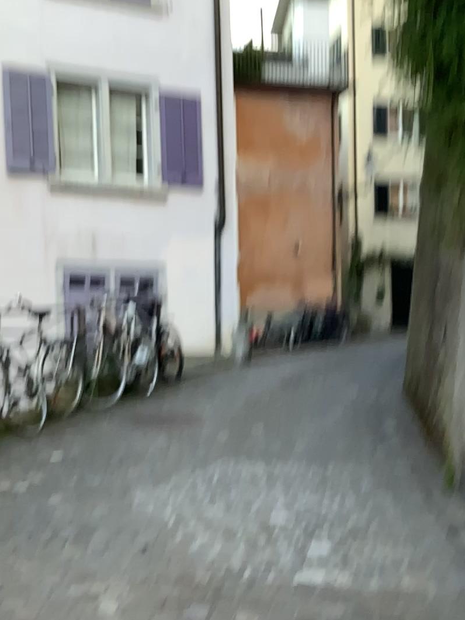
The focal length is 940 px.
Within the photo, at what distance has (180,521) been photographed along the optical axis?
4.81 meters

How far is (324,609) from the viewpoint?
11.9ft

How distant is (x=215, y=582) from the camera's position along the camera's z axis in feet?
12.8

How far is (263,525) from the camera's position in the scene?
4.73 metres

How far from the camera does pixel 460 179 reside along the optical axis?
15.8 feet

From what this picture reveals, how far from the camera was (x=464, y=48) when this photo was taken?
480 centimetres
